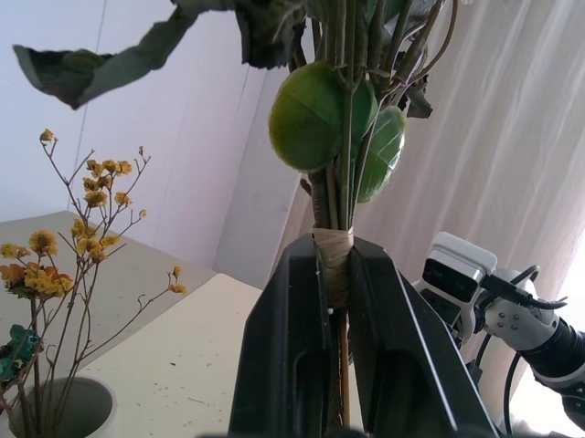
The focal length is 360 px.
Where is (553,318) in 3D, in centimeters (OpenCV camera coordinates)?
(23.3, 8.8, 31.8)

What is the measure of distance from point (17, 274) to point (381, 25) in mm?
231

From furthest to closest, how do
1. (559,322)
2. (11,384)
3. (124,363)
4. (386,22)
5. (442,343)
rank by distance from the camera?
1. (124,363)
2. (559,322)
3. (11,384)
4. (386,22)
5. (442,343)

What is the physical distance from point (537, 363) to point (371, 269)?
35.5cm

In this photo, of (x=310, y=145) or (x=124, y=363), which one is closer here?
(x=310, y=145)

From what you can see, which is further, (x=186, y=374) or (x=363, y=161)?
(x=186, y=374)

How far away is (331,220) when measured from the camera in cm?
9.1

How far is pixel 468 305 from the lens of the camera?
27.1 cm

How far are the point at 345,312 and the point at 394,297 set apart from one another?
0.077ft

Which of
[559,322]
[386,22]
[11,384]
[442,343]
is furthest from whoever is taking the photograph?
[559,322]

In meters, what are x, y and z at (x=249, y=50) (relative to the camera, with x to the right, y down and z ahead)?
(-0.010, -0.038, 0.079)

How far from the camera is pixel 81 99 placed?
0.084m

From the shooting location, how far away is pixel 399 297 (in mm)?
71

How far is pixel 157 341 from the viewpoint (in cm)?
50.4

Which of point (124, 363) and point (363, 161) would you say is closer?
point (363, 161)

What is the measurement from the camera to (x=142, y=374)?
43.4cm

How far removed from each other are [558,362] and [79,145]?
2.880 ft

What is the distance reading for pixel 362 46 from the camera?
80 millimetres

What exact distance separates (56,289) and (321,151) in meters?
0.189

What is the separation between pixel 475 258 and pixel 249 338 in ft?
0.850

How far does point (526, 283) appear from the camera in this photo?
29.4cm

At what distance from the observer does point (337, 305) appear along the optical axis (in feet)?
0.298

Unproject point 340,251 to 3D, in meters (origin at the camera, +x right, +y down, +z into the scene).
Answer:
(0.012, 0.008, 0.091)
